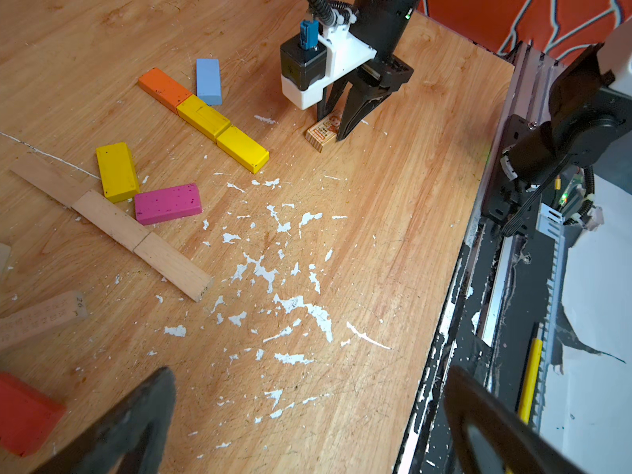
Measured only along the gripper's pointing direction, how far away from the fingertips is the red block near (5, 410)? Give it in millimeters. 57 millimeters
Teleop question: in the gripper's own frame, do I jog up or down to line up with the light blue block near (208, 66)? up
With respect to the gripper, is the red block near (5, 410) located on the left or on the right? left
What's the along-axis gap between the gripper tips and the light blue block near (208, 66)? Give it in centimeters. 34.0 centimeters
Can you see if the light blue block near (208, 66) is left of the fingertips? yes
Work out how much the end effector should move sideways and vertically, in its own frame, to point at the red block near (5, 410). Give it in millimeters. left 226 millimeters and down 114 millimeters
